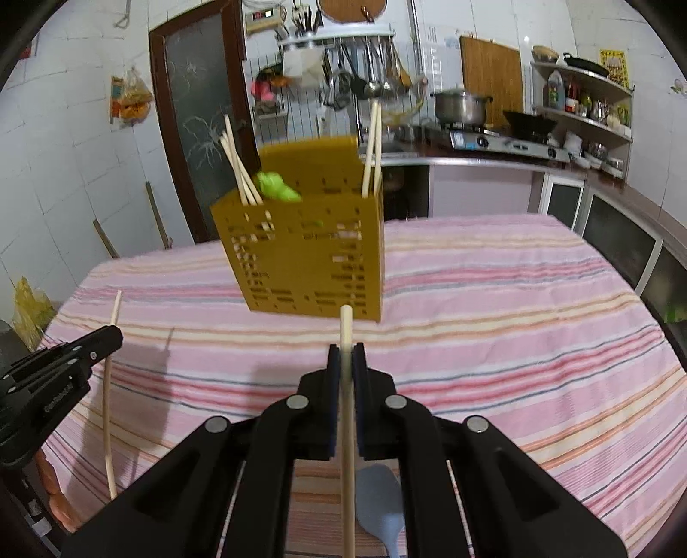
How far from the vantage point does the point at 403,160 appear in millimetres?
861

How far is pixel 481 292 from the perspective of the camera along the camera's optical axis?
26.4cm

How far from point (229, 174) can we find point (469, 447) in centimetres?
173.1

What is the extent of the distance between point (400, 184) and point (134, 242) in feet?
5.24

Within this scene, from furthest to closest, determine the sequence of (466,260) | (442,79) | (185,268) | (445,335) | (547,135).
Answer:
(442,79) > (547,135) > (185,268) > (466,260) > (445,335)

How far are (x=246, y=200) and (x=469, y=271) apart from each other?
26.5 centimetres

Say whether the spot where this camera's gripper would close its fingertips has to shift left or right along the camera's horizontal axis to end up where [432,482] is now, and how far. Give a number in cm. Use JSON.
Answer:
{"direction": "right", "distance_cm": 1.8}

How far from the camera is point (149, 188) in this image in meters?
1.38

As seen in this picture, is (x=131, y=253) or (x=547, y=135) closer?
(x=547, y=135)

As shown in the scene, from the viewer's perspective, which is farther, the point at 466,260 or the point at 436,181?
the point at 436,181

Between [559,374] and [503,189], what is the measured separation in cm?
108.8

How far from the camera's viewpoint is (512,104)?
1106mm

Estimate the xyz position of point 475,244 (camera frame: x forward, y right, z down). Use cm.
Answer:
(33.5, 18.3, -5.3)

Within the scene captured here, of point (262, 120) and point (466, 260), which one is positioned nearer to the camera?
point (466, 260)

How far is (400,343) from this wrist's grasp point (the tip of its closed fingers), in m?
0.11

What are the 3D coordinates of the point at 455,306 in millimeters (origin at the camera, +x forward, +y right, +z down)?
(254, 114, 25)

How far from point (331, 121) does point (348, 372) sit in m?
1.42

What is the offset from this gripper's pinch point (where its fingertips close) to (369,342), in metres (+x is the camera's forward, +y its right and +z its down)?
(0.105, 0.021, 0.019)

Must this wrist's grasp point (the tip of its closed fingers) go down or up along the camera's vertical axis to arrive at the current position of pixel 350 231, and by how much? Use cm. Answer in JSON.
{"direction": "up", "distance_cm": 7.6}

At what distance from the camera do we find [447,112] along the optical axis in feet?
3.02

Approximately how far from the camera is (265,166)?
256 mm

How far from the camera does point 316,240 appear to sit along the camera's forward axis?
0.713 feet

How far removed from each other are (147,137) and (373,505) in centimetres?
201.5

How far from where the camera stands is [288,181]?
26.4 cm

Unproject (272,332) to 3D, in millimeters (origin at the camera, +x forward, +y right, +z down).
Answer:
(258, -73, 51)

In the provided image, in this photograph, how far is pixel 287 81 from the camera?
3.400 ft

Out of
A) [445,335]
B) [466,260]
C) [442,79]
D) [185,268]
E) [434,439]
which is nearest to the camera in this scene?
[434,439]
